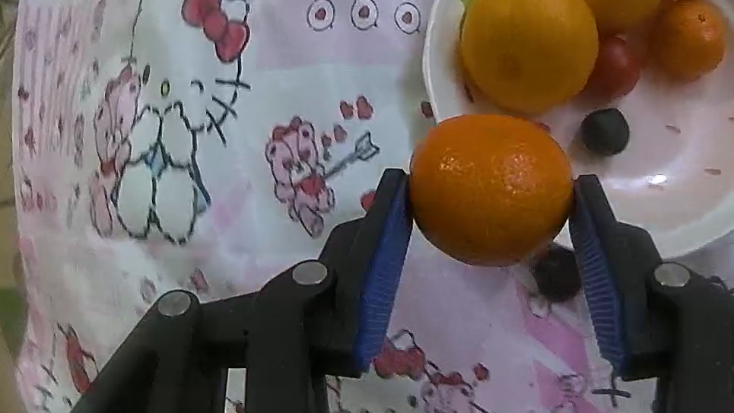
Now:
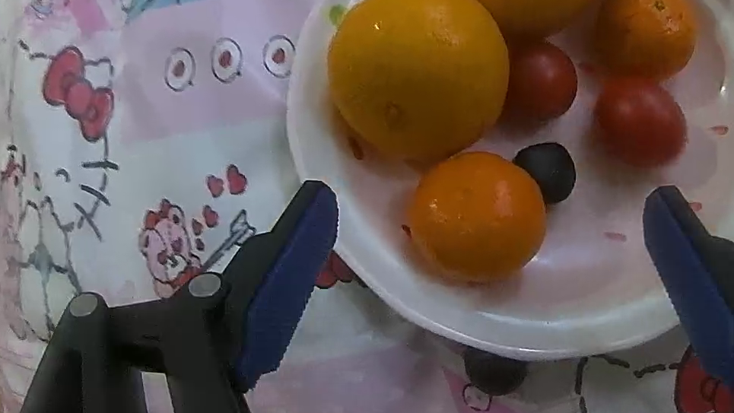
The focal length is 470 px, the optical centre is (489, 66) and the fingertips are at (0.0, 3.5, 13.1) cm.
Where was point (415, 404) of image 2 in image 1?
[488, 307]
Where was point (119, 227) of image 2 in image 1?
[245, 136]
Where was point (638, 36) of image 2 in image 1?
[683, 41]
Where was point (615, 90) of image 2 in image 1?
[661, 78]
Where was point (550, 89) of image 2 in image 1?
[623, 71]
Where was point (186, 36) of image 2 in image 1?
out of view
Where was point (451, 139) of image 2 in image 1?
[552, 94]
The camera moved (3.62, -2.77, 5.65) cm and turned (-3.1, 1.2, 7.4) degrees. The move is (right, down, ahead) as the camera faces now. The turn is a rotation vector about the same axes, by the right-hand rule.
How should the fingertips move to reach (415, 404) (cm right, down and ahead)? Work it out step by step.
In image 1: (488, 307)
Lens distortion: too large to triangulate
Depth by eye ~ 13.8 cm
Right of the camera ~ -2.7 cm
Down from the camera ~ 12.4 cm
From the fingertips = (right, down, depth) - fingertips = (-2.7, 12.4, 13.8) - (0.0, 3.5, 13.1) = (-2.7, 8.9, 0.7) cm
Would the fingertips close on that exact spot? no
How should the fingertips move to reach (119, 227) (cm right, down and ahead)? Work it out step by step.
In image 1: (245, 136)
Lens distortion: too large to triangulate
Depth by eye ~ 13.5 cm
Right of the camera ~ -14.7 cm
Down from the camera ~ 6.4 cm
From the fingertips = (right, down, depth) - fingertips = (-14.7, 6.4, 13.5) - (0.0, 3.5, 13.1) = (-14.7, 2.9, 0.4) cm
Would the fingertips close on that exact spot? no
